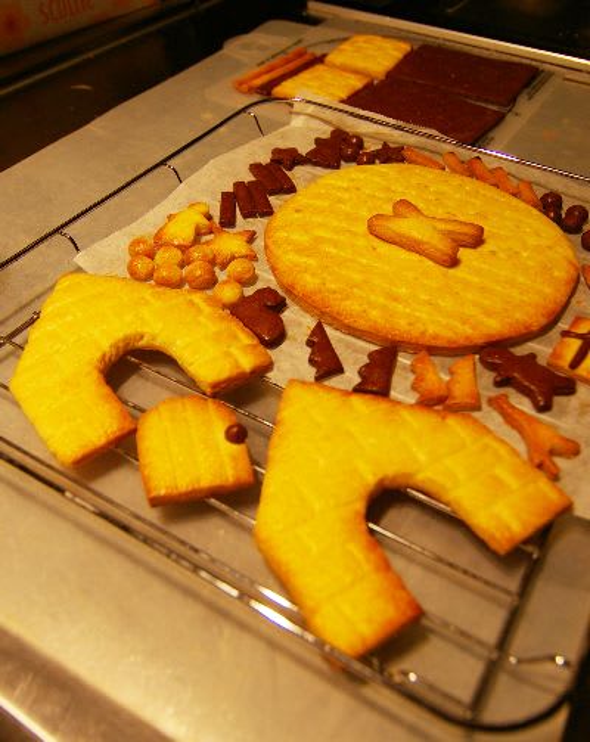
- Quick check: the arch-shaped cookie at <359, 468> wider than 16 centimetres? Answer yes or no.
- No
- What does the large round cookie at <407, 279> measure lengthwise? A rough figure will do. Say it as you would aloud.
- Sixteen centimetres
- The square cookie piece at <427, 108> is how far from the camera? A rough figure will do. Say it as you would aloud.
- Seventy-two centimetres
- I need to know which is nearer the camera, the large round cookie at <407, 279> or the arch-shaped cookie at <359, 468>.
- The arch-shaped cookie
- Straight-line distance, the large round cookie at <407, 279> to the arch-shaped cookie at <359, 468>? A rough figure will do. Say it as you would aloud.
- Thirteen centimetres
